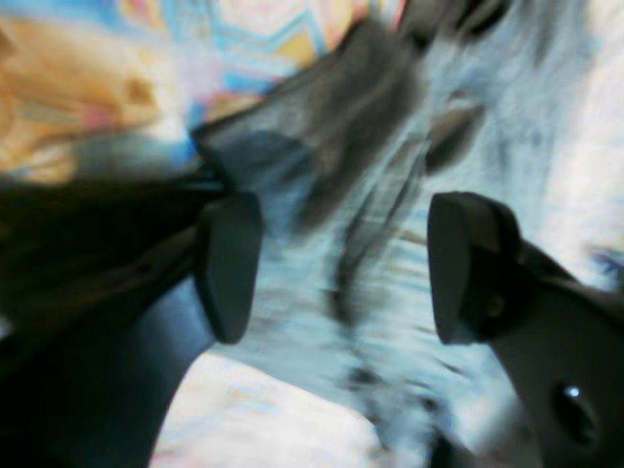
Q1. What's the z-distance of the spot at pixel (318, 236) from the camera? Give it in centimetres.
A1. Around 18.1cm

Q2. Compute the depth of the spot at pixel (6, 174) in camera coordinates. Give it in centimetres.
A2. Around 11.1cm

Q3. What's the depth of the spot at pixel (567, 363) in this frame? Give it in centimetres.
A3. Around 6.2cm

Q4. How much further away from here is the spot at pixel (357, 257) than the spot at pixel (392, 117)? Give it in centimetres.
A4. Around 3.0cm

